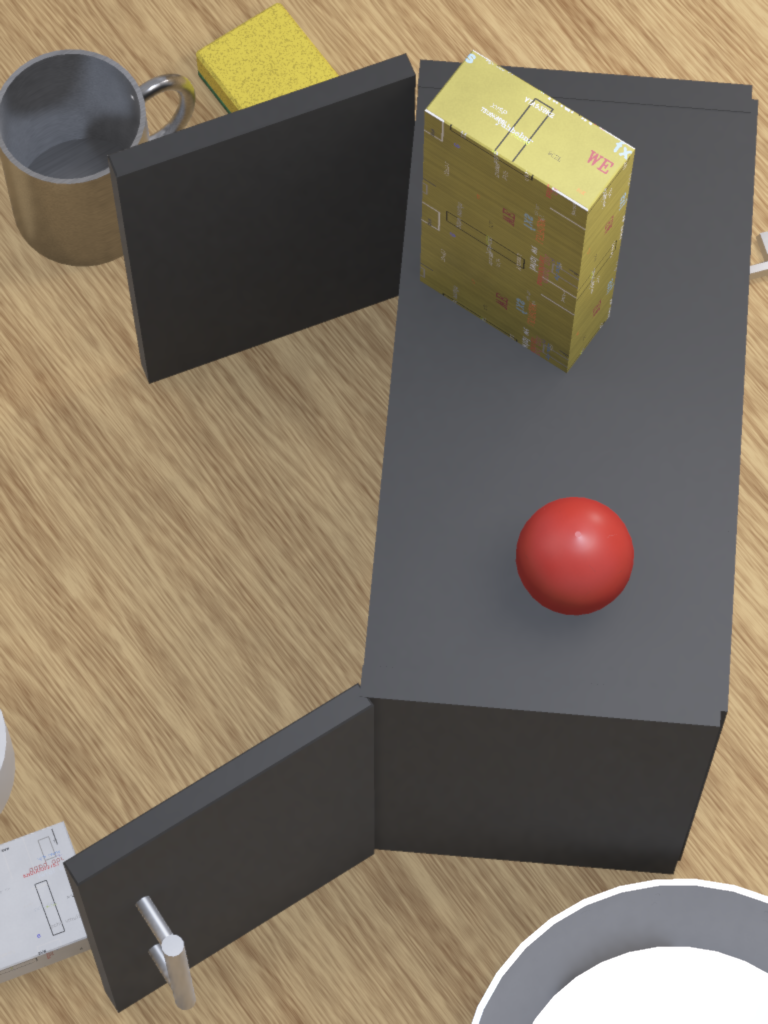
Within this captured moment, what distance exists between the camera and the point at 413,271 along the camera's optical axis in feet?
5.395

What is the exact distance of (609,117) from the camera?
1.678m

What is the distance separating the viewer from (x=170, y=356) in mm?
1882

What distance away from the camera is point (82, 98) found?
1918mm

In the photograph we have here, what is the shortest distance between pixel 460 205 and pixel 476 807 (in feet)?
1.142

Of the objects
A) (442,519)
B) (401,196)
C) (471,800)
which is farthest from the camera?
(401,196)

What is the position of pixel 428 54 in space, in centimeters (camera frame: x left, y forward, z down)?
(-2.7, 199.1, -28.1)

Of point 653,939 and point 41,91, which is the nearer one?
point 653,939

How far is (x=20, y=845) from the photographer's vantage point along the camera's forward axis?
1775 mm

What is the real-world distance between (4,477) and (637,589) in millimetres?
464

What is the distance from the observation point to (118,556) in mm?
1867

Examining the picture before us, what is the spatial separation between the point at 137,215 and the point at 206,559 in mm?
243

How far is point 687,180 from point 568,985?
0.445 metres

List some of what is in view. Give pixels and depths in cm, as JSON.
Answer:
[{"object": "box", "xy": [521, 210], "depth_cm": 150.1}, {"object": "mug", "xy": [74, 140], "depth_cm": 196.4}]

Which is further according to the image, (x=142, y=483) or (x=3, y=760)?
(x=142, y=483)

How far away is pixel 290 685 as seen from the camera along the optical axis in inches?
72.36

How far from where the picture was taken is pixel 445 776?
166.5 cm

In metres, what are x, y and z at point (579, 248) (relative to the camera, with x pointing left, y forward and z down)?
(-0.090, 1.496, -0.122)
